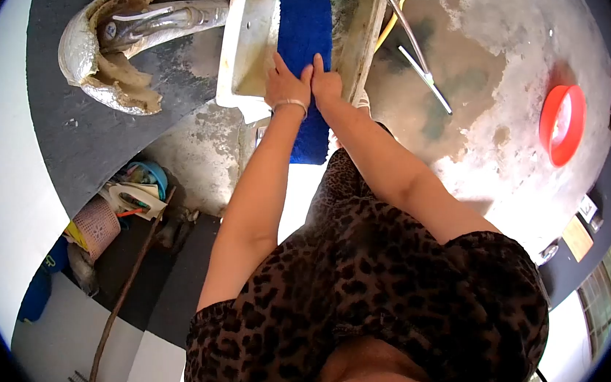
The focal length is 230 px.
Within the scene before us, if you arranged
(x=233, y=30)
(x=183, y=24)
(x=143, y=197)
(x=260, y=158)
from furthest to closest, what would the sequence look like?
(x=143, y=197) > (x=233, y=30) > (x=260, y=158) > (x=183, y=24)

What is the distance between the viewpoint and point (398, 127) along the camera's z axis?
1.064m

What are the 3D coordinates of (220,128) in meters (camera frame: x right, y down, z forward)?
(-0.465, -0.332, 1.125)

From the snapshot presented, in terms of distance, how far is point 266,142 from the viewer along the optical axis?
346 millimetres

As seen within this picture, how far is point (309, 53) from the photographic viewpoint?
16.35 inches

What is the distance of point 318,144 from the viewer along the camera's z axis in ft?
1.507

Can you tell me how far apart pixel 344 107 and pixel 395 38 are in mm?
788

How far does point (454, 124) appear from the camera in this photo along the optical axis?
103.4cm

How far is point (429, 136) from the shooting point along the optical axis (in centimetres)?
108.8

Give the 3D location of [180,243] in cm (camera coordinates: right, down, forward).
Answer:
(-94.9, 42.3, 149.8)

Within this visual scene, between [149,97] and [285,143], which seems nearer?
[149,97]

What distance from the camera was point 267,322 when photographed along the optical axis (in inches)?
7.75

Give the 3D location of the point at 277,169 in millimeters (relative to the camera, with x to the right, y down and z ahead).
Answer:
(-43, -32, 343)

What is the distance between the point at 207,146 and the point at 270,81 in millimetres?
937

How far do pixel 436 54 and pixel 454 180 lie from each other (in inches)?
32.49

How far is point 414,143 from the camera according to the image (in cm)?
112.4

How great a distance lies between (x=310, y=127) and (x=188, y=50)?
0.363 m

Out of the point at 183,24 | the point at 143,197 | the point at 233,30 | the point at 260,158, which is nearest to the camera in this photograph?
the point at 183,24

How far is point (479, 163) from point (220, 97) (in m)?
1.542

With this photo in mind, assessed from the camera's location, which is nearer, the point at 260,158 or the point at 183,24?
the point at 183,24

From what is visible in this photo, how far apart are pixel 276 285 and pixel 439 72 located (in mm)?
1168

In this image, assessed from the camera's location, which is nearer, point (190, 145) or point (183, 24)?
point (183, 24)

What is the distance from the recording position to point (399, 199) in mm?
312
